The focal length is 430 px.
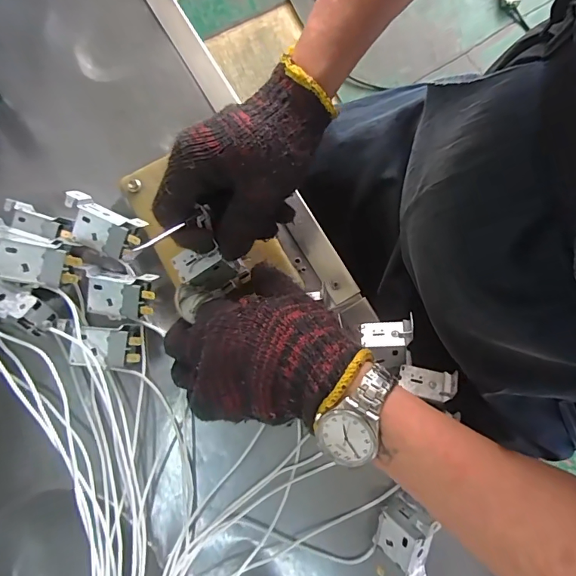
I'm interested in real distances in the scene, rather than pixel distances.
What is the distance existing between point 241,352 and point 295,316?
4.2cm

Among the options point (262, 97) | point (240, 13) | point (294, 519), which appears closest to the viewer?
point (262, 97)

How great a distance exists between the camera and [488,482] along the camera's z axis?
221 mm

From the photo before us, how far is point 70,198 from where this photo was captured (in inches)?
14.49

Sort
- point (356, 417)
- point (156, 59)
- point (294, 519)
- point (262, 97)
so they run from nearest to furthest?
point (356, 417)
point (262, 97)
point (294, 519)
point (156, 59)

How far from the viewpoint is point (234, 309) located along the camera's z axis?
29.2 cm

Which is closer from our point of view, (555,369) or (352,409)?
(352,409)

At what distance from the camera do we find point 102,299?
0.37 metres

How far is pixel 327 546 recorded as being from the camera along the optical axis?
0.34m

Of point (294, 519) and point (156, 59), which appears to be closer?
point (294, 519)

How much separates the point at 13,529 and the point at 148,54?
0.45m

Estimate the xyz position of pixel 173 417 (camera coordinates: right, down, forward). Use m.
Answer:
(-0.095, 0.109, 0.375)

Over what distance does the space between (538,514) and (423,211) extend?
0.22m

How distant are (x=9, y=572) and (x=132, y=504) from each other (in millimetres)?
123

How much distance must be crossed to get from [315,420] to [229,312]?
0.09m

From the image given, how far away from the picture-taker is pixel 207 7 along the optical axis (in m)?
1.26

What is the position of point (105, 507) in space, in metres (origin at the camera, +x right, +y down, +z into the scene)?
(-0.142, 0.173, 0.357)

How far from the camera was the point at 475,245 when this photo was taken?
0.928 ft

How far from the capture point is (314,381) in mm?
261

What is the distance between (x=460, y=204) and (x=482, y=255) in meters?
0.04

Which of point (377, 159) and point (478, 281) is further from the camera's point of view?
point (377, 159)

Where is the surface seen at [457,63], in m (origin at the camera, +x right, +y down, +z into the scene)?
(0.491, -0.644, 1.158)

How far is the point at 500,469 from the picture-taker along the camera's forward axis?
0.743 ft
